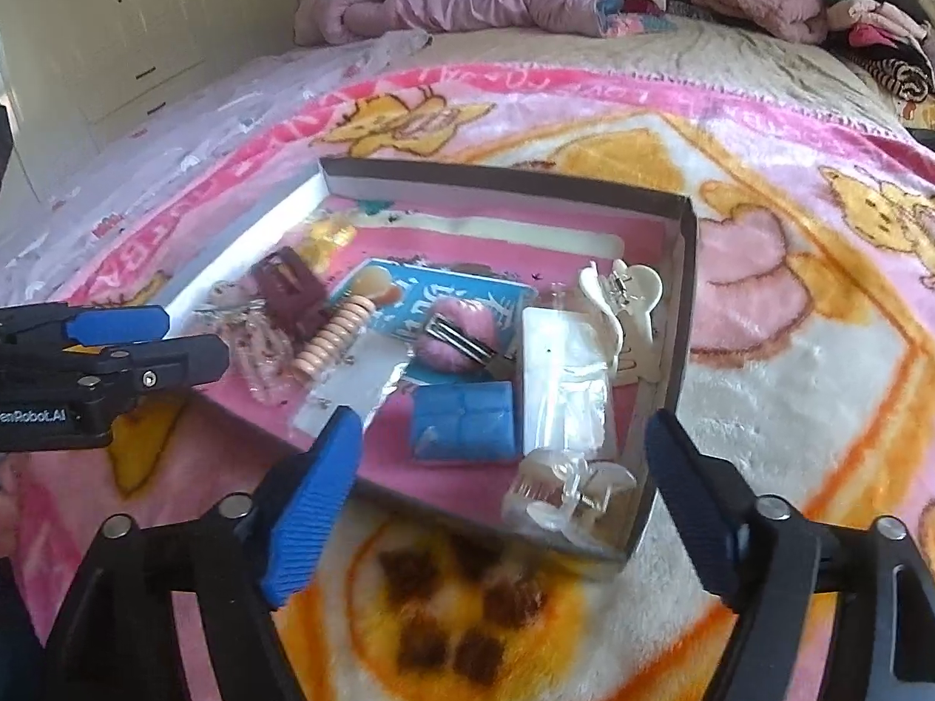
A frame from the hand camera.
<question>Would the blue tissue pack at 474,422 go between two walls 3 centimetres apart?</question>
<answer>No</answer>
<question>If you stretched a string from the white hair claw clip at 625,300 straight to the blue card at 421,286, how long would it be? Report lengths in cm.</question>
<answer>12.7 centimetres</answer>
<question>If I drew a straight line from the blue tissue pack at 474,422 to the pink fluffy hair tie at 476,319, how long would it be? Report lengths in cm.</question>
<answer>5.3 centimetres</answer>
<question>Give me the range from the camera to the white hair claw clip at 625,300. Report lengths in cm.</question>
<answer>20.7 centimetres</answer>
